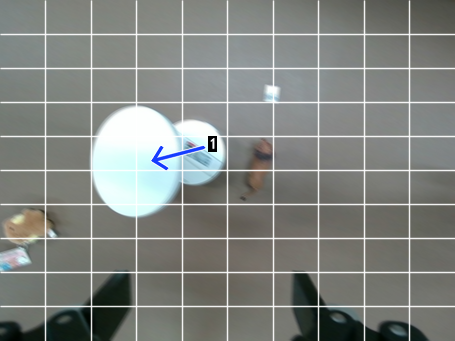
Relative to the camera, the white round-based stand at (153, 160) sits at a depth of 278 mm.
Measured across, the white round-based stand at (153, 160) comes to 102 mm.
